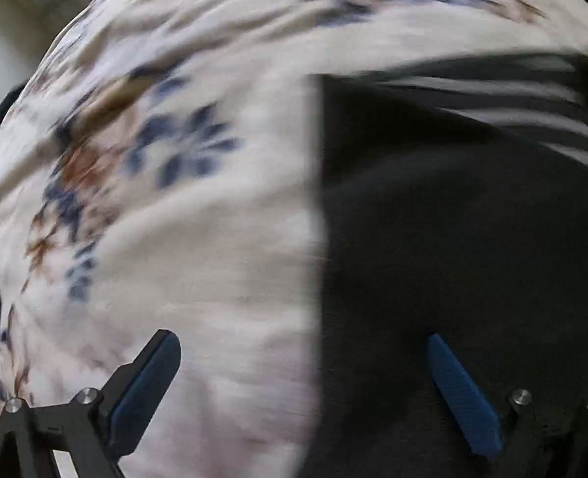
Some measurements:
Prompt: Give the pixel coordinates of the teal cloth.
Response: Not in this picture.

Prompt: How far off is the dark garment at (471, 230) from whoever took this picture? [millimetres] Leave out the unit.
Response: 99

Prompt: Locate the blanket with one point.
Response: (180, 186)

